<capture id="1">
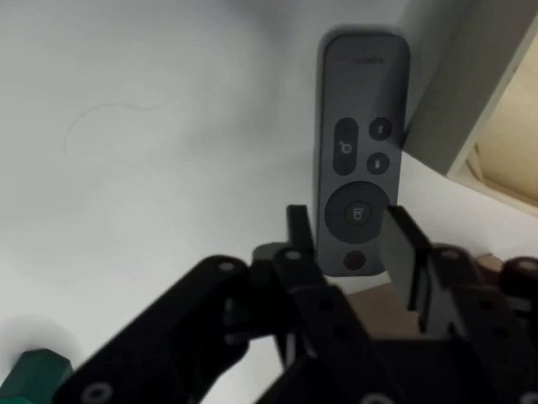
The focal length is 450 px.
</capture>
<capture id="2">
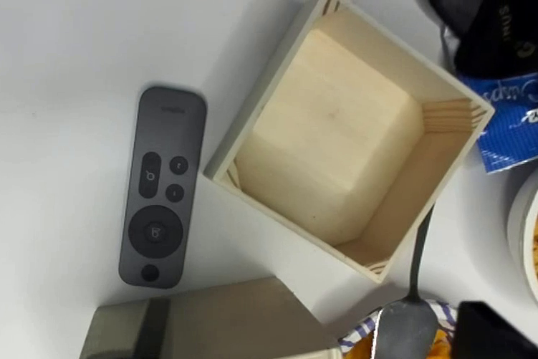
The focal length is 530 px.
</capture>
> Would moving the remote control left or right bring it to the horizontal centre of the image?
right
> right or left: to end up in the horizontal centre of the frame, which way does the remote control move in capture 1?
left
